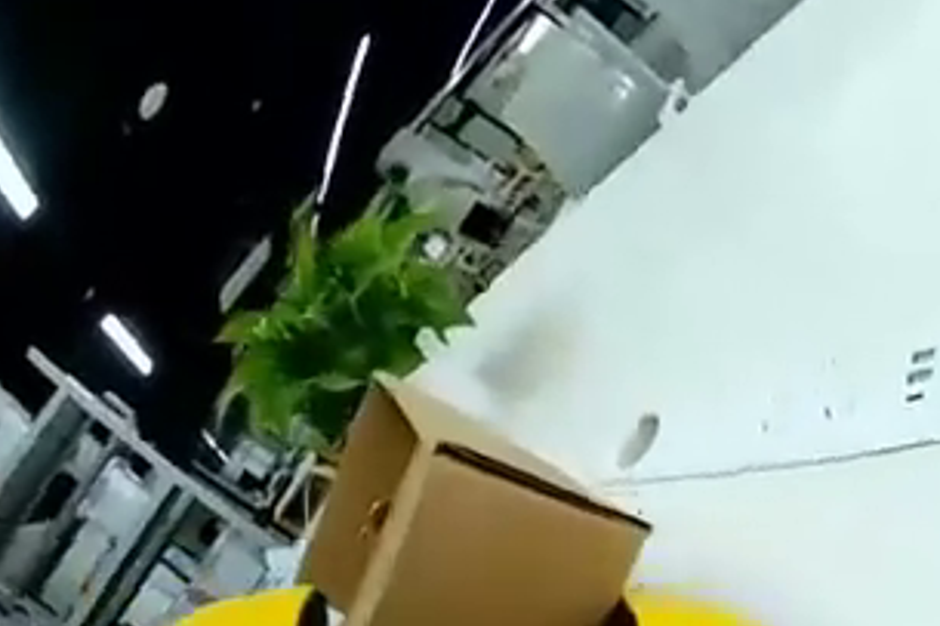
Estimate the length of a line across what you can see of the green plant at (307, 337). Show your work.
Physical span ≈ 32.0 cm
Opposite edges: (241, 399), (430, 223)
Span in pixels = √((430 - 241)² + (399 - 223)²) = 258 px
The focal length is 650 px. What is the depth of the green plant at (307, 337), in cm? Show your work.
Depth = focal length × physical span / span in pixels = 650 × 32.0 / 258 = 80.6 cm
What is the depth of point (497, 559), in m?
0.101
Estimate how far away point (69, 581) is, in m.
3.475
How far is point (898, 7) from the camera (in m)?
0.382
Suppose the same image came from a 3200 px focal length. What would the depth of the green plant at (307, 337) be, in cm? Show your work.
Depth = focal length × physical span / span in pixels = 3200 × 32.0 / 258 = 396.9 cm
